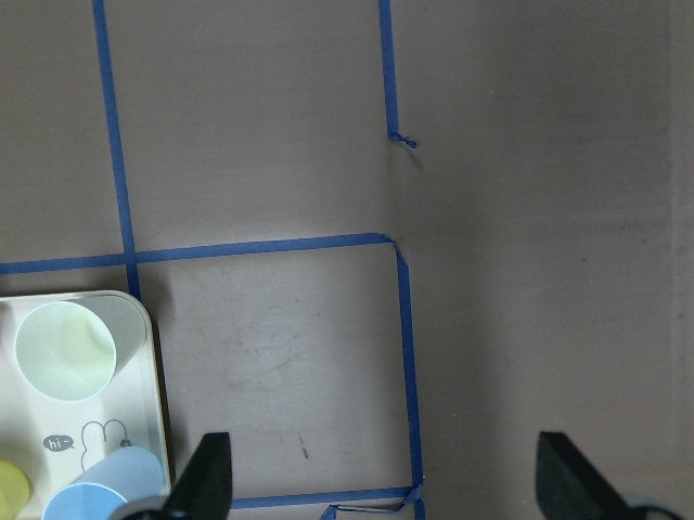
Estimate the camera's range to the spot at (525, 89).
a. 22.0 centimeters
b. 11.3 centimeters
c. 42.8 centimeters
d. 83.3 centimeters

c

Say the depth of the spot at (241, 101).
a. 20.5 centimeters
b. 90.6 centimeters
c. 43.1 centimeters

c

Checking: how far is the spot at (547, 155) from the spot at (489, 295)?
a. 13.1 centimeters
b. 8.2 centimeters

a

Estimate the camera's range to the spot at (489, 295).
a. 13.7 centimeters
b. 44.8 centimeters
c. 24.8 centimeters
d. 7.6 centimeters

b

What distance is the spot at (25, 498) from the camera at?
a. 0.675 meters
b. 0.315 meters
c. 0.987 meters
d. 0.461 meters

d

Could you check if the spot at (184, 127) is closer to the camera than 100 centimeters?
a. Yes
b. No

a

